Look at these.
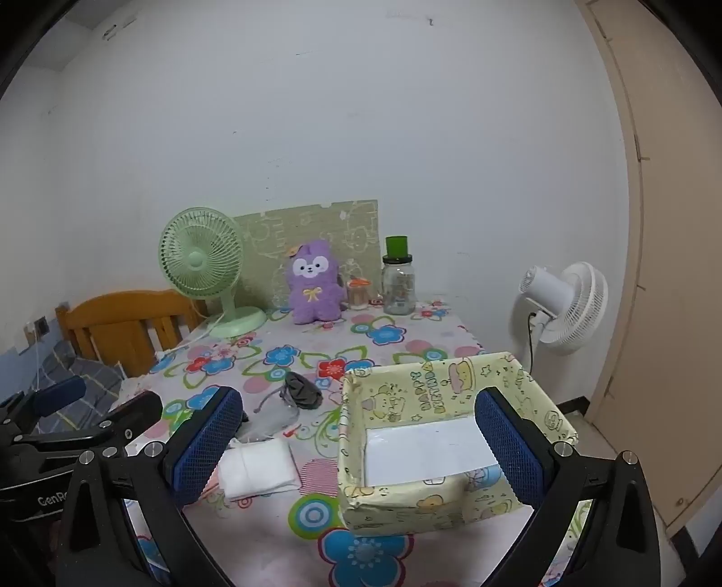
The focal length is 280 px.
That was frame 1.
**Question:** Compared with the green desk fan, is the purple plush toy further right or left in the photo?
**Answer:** Right.

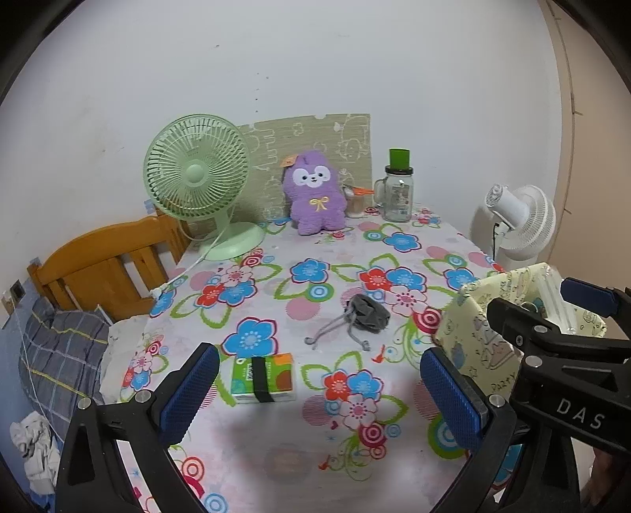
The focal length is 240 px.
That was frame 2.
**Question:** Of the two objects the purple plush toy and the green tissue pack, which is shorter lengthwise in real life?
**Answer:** The green tissue pack.

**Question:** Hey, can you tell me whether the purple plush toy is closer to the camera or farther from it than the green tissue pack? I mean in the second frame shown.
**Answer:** Farther.

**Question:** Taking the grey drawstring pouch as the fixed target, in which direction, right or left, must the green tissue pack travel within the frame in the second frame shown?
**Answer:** Right.

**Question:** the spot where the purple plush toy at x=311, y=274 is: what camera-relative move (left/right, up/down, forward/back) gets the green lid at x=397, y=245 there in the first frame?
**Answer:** 20.5 cm to the left, 6.2 cm down, 4.7 cm forward.

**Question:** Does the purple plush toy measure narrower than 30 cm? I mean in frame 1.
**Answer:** Yes.

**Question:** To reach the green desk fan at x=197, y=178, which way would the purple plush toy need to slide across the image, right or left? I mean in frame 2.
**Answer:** Left.

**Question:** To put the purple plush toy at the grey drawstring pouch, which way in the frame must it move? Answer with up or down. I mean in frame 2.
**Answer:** Down.

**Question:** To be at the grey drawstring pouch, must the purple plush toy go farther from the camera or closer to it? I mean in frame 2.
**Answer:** Closer.

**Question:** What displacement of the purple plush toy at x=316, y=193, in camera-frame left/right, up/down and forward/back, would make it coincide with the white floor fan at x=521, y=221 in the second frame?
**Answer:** 70.2 cm to the right, 0.7 cm down, 5.1 cm forward.

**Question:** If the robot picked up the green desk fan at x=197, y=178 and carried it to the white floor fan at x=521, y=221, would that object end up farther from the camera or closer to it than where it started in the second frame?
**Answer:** Farther.

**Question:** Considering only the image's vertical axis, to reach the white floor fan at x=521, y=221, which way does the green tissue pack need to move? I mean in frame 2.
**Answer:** Up.

